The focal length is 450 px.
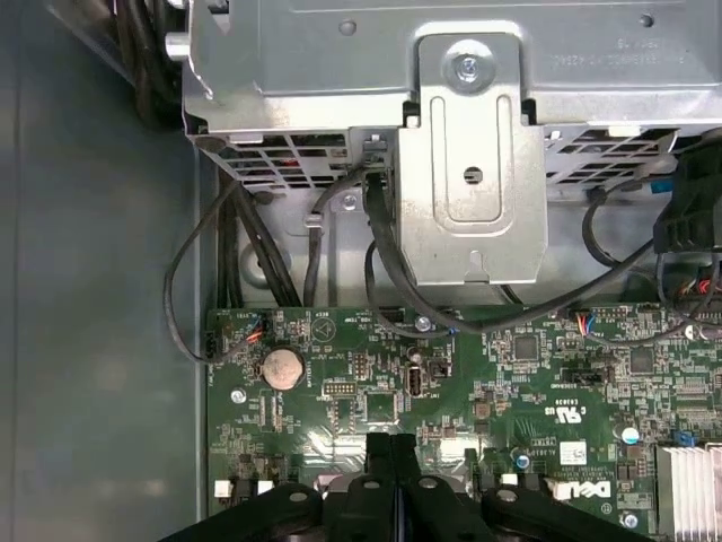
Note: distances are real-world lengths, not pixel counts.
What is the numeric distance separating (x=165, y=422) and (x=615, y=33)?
223 millimetres

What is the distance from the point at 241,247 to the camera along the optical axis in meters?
0.246

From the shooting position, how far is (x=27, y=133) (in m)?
0.109

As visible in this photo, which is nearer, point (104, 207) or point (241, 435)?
point (104, 207)

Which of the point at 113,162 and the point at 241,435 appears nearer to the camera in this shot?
the point at 113,162

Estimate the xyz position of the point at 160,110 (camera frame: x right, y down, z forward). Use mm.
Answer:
(-75, -63, 169)

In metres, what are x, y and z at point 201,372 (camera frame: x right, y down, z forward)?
(-0.079, 0.048, 0.225)

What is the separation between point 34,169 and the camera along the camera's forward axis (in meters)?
0.111

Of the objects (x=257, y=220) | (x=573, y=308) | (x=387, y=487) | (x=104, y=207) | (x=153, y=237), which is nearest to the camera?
(x=387, y=487)

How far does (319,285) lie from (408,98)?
120 mm

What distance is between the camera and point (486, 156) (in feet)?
0.482

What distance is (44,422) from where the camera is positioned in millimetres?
111

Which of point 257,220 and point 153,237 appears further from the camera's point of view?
point 257,220

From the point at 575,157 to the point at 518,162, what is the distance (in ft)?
0.192

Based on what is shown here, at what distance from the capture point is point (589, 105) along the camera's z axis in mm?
149

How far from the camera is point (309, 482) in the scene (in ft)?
0.736

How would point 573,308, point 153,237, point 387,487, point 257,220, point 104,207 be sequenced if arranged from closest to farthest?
1. point 387,487
2. point 104,207
3. point 153,237
4. point 573,308
5. point 257,220

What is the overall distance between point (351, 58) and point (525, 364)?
0.164 metres

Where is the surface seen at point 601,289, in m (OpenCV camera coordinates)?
(0.128, 0.007, 0.234)

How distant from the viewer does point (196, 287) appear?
22.2 centimetres

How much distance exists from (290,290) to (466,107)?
0.133 m

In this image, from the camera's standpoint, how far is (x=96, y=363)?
0.137 metres

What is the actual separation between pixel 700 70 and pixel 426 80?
91mm
